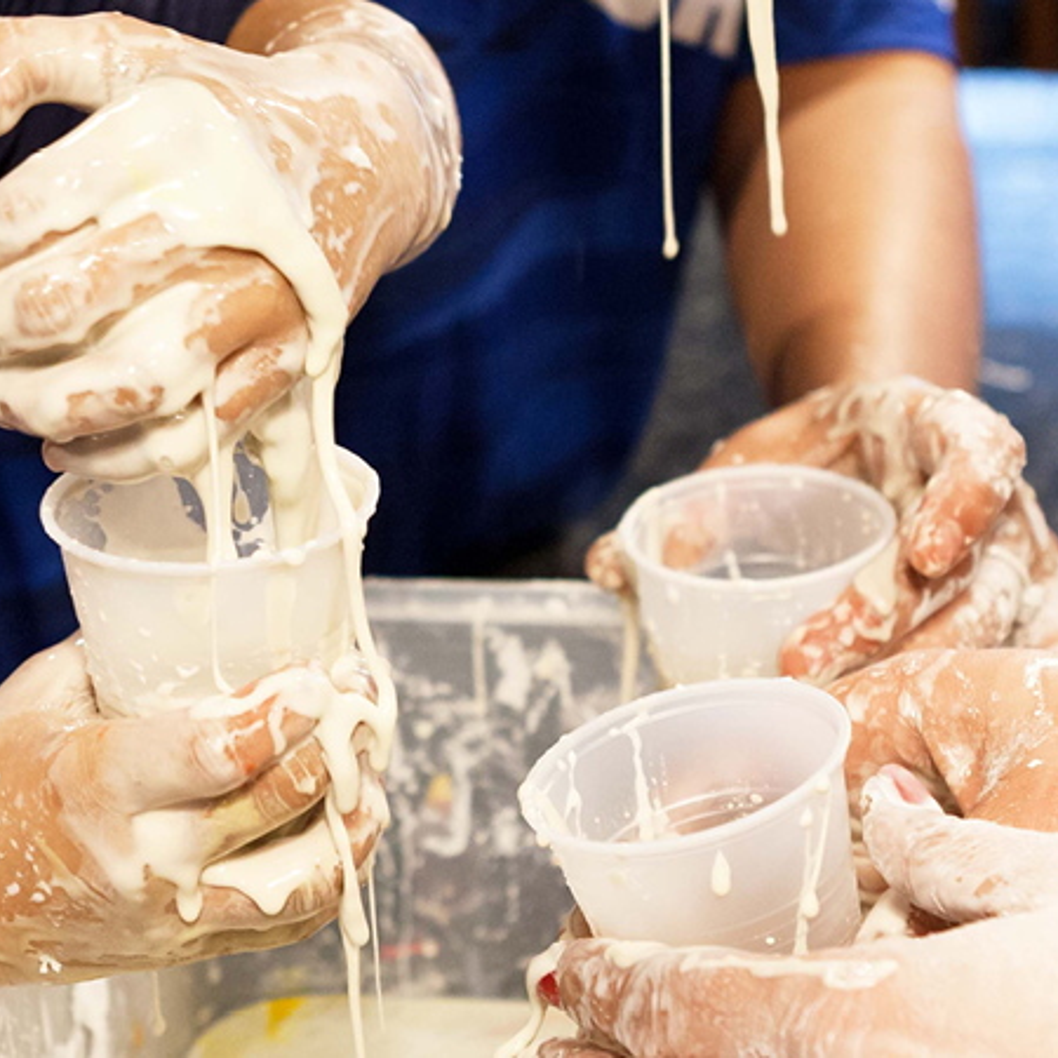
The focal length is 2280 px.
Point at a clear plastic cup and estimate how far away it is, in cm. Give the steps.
Pixel: (706, 819)
Opposite edges: (523, 800), (845, 831)
Span in the image = √((845 − 523)² + (831 − 800)²) = 323 px
True span ≈ 8.5 cm
Depth = focal length × true span / span in the image = 2280 × 8.5 / 323 = 60.0 cm
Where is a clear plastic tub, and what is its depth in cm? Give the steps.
Pixel: (193, 600)
Opposite edges: (67, 586), (344, 588)
Span in the image = √((344 − 67)² + (588 − 586)²) = 277 px
True span ≈ 7.3 cm
Depth = focal length × true span / span in the image = 2280 × 7.3 / 277 = 60.1 cm
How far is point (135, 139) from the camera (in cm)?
56.9
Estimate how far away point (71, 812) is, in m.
0.60
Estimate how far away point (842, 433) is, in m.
0.82
